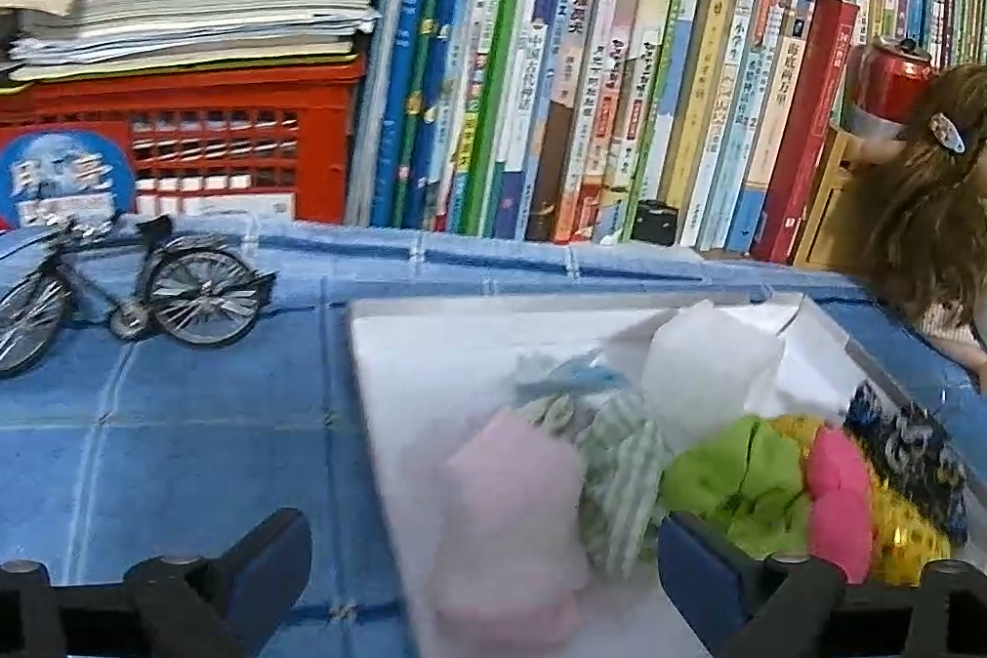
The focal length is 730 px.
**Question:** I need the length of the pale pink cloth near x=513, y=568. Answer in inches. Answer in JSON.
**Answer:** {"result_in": 3.1}

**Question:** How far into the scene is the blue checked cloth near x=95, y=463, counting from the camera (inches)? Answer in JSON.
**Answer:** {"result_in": 11.4}

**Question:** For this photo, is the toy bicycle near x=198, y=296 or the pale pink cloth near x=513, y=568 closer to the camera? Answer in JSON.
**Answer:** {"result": "pale pink cloth"}

